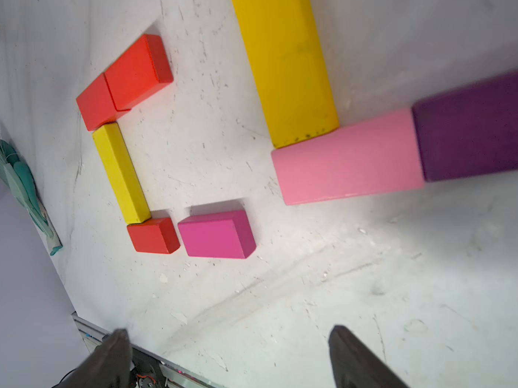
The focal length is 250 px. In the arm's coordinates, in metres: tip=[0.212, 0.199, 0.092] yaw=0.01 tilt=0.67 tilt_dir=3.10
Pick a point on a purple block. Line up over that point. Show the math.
Purple block: at (509, 123)
Where the gripper would land: (309, 244)
Offset right in the image ~ 0.059 m
Offset up in the image ~ 0.074 m
Image right, in the arm's axes = (cos(yaw), sin(yaw)) = (cos(0.01), sin(0.01)) = (1.000, 0.010)
Image up, in the arm's axes = (-sin(yaw), cos(yaw)) = (-0.010, 1.000)
Move = offset right * image right + offset up * image up = 0.059 * (1.000, 0.010) + 0.074 * (-0.010, 1.000) = (0.058, 0.075) m
Target = tip + move = (0.212, 0.199) + (0.058, 0.075) = (0.270, 0.274) m
Distance to move = sqrt(0.058**2 + 0.075**2) = 0.095 m
Lined up before moving (within 0.02 m)? 0.095 >= 0.02, so no
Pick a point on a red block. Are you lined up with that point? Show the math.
Red block: at (139, 74)
Where the gripper would land: (309, 244)
Offset right in the image ~ -0.126 m
Offset up in the image ~ 0.087 m
Image right, in the arm's axes = (cos(yaw), sin(yaw)) = (cos(0.01), sin(0.01)) = (1.000, 0.010)
Image up, in the arm's axes = (-sin(yaw), cos(yaw)) = (-0.010, 1.000)
Move = offset right * image right + offset up * image up = -0.126 * (1.000, 0.010) + 0.087 * (-0.010, 1.000) = (-0.127, 0.086) m
Target = tip + move = (0.212, 0.199) + (-0.127, 0.086) = (0.085, 0.285) m
Distance to move = sqrt((-0.127)**2 + 0.086**2) = 0.153 m
Lined up (within 0.02 m)? 0.153 >= 0.02, so no
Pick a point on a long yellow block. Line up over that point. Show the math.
Long yellow block: at (272, 6)
Where the gripper would land: (309, 244)
Offset right in the image ~ -0.026 m
Offset up in the image ~ 0.111 m
Image right, in the arm's axes = (cos(yaw), sin(yaw)) = (cos(0.01), sin(0.01)) = (1.000, 0.010)
Image up, in the arm's axes = (-sin(yaw), cos(yaw)) = (-0.010, 1.000)
Move = offset right * image right + offset up * image up = -0.026 * (1.000, 0.010) + 0.111 * (-0.010, 1.000) = (-0.027, 0.111) m
Target = tip + move = (0.212, 0.199) + (-0.027, 0.111) = (0.185, 0.310) m
Distance to move = sqrt((-0.027)**2 + 0.111**2) = 0.114 m
Lined up before moving (within 0.02 m)? 0.114 >= 0.02, so no
